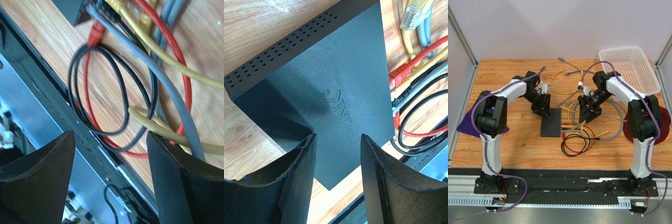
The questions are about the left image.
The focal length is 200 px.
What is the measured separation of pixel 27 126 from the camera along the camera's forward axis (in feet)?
2.466

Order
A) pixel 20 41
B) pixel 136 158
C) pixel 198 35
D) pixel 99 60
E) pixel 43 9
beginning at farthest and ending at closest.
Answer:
pixel 20 41 > pixel 136 158 > pixel 43 9 > pixel 99 60 > pixel 198 35

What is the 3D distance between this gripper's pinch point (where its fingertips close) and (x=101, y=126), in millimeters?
209

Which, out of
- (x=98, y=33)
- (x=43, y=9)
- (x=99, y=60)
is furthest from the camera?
(x=43, y=9)

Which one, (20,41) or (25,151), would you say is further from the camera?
(25,151)

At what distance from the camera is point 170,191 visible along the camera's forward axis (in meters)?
0.089

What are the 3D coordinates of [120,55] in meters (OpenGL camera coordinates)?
(0.010, 0.065, -0.230)

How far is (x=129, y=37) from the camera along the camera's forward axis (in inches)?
7.55

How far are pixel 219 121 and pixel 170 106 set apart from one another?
0.050 m

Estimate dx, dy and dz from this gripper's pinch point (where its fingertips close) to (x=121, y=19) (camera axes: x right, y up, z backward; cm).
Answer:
(0.9, 10.3, -3.7)

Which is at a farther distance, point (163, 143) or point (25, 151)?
point (25, 151)

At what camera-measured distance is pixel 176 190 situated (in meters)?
0.080

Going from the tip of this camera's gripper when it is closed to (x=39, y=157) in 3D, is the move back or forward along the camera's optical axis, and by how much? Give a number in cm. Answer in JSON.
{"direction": "back", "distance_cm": 5.8}

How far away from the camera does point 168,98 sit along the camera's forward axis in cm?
21.5

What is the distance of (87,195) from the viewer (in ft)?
2.252

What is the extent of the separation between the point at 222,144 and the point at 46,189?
0.588 feet

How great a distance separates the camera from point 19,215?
0.208ft

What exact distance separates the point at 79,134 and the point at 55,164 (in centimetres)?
34.6

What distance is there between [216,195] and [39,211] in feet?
0.207

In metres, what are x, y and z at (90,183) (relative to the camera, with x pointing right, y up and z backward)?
(-0.064, -0.211, -0.589)

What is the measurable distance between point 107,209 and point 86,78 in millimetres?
477

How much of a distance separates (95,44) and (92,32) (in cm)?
1.6

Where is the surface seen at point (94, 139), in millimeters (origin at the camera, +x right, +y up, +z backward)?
(-34, -54, -400)

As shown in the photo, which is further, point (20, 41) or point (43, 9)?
point (20, 41)

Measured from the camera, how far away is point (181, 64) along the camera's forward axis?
158mm

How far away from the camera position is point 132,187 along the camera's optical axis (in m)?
0.401

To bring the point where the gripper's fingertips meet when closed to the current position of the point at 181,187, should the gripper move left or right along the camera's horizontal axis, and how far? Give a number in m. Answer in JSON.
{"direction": "right", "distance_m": 0.026}
